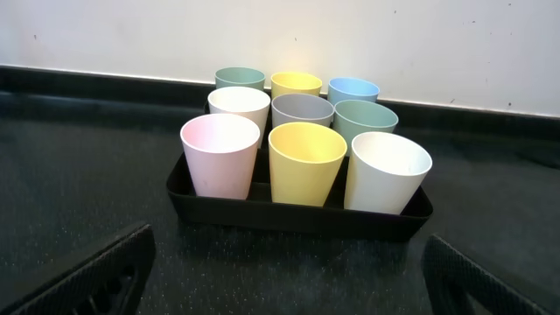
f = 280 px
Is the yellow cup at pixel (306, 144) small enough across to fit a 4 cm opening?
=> no
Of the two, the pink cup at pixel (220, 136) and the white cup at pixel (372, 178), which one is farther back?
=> the pink cup
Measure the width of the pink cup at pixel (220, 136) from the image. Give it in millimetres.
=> 66 mm
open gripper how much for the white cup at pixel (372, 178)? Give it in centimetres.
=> 6.6 cm
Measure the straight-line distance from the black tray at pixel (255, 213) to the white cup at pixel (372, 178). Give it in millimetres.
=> 114 mm
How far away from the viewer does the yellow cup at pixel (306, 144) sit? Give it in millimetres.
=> 316 mm
